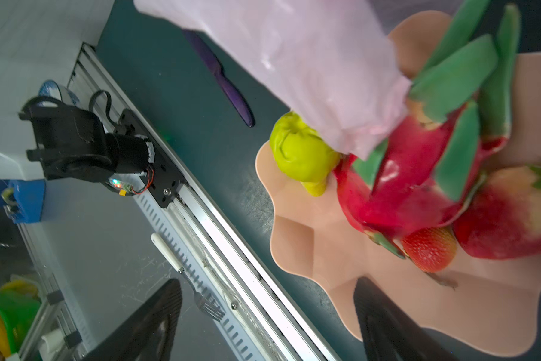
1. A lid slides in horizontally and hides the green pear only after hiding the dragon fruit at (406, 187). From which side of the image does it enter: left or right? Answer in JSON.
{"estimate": "right"}
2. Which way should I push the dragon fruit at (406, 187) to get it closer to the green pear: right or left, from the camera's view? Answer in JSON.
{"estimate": "left"}
